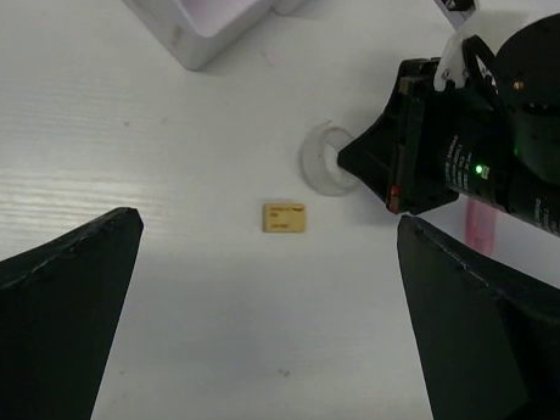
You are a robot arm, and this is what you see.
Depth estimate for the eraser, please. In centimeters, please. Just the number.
37.0
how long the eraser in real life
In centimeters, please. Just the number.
3.5
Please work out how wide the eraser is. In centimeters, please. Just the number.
2.3
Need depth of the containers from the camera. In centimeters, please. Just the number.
32.6
